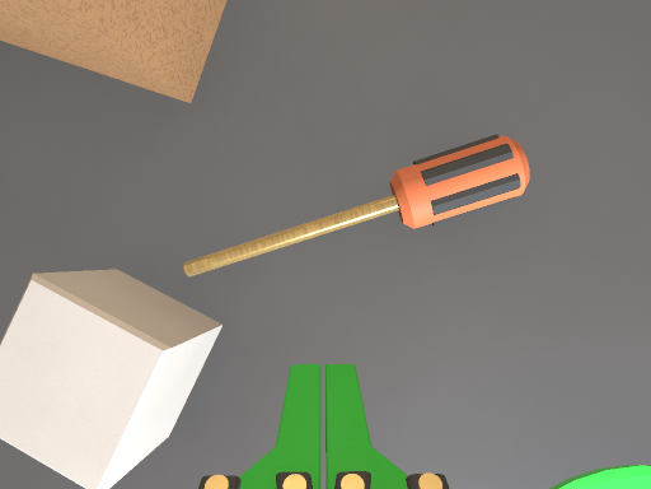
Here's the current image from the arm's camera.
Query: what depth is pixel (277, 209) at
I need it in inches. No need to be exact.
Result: Roughly 7 inches from the viewpoint.
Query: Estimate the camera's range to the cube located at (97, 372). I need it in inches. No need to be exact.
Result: 5 inches or so.
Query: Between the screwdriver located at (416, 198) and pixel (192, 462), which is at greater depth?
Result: It's pixel (192, 462).
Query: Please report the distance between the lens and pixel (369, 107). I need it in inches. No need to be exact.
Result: Somewhere near 7 inches.
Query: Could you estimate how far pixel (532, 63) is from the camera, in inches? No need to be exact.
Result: 7 inches from the camera.
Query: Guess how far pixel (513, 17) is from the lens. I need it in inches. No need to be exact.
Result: Looks like 7 inches.
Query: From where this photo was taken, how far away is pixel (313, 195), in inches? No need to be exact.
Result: Pixel (313, 195) sits about 7 inches away.
